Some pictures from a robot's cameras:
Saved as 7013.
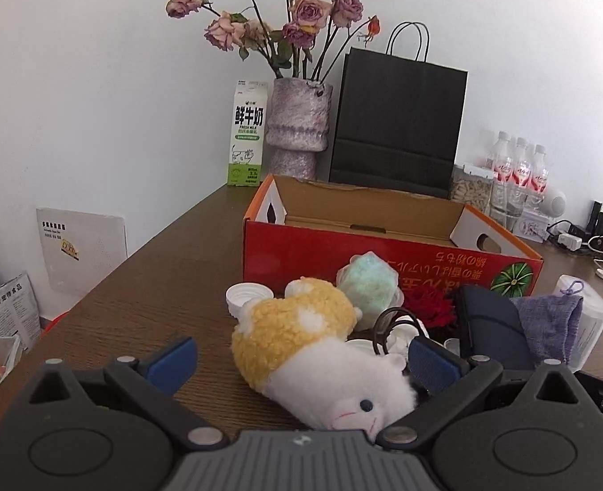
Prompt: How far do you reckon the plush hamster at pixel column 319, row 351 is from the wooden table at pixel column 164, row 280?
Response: Around 20.9 cm.

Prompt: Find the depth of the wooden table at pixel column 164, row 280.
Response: I'd estimate 31.9 cm.

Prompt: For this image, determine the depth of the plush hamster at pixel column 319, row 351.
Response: Roughly 17.7 cm.

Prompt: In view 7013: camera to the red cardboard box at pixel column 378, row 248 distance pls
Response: Depth: 29.5 cm.

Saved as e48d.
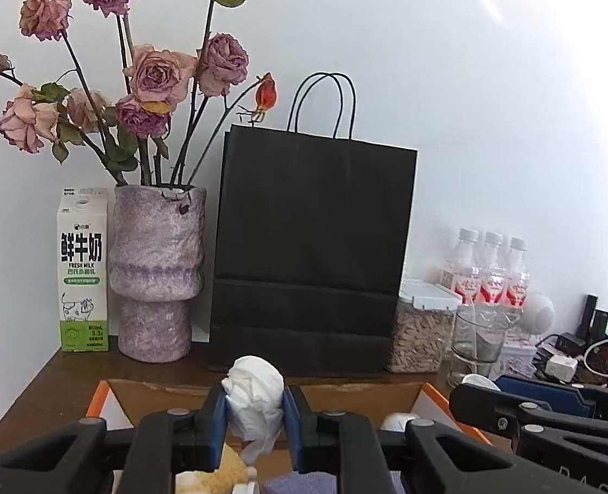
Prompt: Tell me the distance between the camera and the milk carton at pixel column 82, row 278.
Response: Its depth is about 49.6 cm.

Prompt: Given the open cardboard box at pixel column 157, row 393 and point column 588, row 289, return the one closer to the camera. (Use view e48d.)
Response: The open cardboard box at pixel column 157, row 393 is closer to the camera.

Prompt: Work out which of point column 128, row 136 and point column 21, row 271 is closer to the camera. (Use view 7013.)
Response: Point column 128, row 136, I think.

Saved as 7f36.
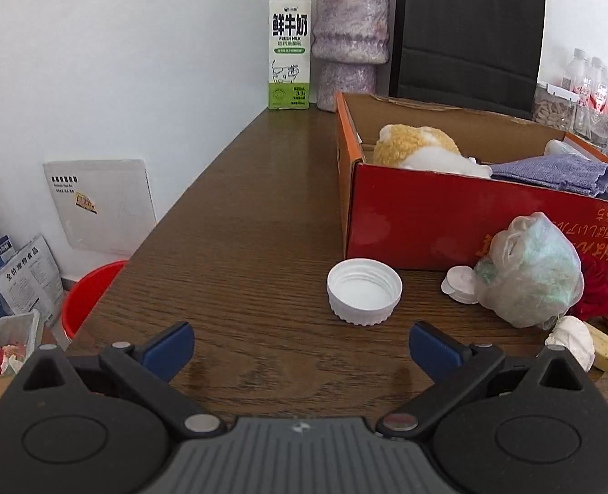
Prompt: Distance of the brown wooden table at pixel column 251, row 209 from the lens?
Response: 27.6 cm from the camera.

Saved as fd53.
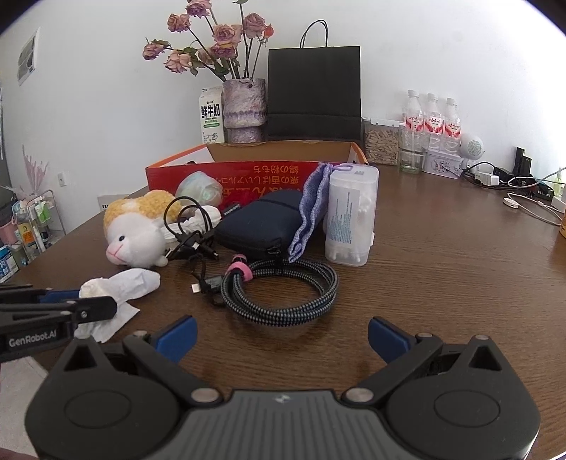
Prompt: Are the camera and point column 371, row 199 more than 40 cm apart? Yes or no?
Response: no

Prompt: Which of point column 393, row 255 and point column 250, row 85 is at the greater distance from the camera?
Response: Point column 250, row 85, it's more distant.

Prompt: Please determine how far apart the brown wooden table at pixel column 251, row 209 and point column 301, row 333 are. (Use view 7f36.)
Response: 13.5 cm or so.

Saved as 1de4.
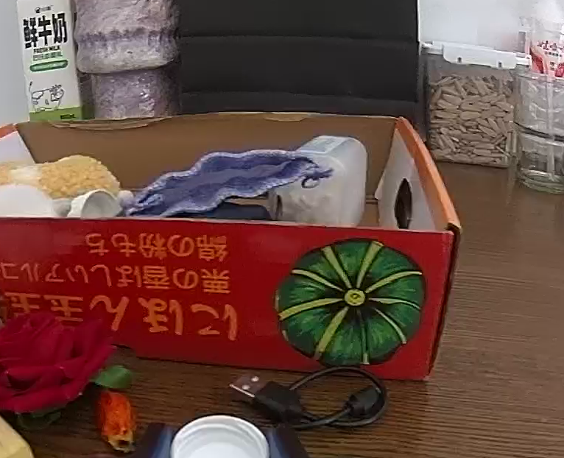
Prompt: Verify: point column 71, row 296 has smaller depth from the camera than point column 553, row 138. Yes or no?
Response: yes

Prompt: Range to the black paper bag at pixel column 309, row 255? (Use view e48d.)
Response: The black paper bag at pixel column 309, row 255 sits about 53.8 cm away.

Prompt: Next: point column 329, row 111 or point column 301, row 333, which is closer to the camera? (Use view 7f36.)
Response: It looks like point column 301, row 333 is nearer.

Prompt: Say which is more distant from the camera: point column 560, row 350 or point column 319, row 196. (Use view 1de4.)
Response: The more distant is point column 319, row 196.

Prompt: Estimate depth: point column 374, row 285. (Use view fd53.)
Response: That's 21.7 cm.

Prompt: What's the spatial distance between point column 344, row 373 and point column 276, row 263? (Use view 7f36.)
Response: 9.1 cm or so.

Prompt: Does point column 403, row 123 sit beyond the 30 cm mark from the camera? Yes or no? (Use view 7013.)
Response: yes

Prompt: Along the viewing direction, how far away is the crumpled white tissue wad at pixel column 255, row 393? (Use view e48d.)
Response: Approximately 12.4 cm.

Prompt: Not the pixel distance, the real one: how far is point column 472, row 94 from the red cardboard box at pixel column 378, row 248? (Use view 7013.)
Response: 62.9 cm or so.

